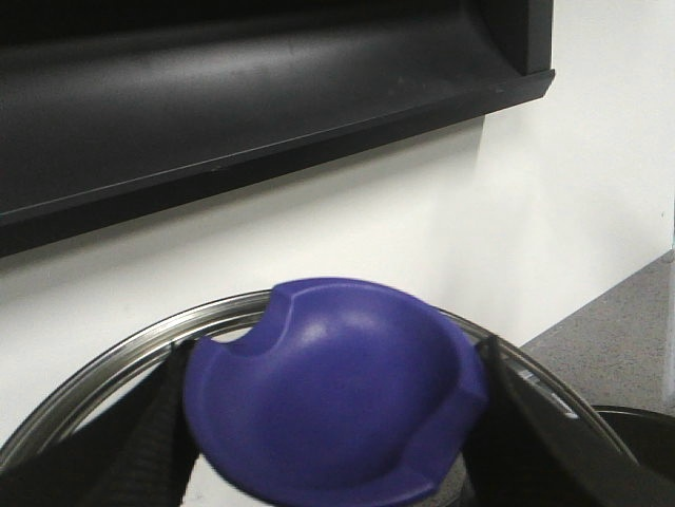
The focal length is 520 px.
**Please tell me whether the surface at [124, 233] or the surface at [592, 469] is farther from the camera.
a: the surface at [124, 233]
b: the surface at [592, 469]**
a: the surface at [124, 233]

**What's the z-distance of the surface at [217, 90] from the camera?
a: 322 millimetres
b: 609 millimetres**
a: 322 millimetres

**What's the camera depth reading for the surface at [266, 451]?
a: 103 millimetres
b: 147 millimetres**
a: 103 millimetres

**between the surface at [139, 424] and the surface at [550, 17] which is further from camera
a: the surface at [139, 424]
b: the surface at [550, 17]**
b: the surface at [550, 17]

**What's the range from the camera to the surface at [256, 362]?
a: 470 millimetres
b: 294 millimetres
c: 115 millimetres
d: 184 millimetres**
c: 115 millimetres

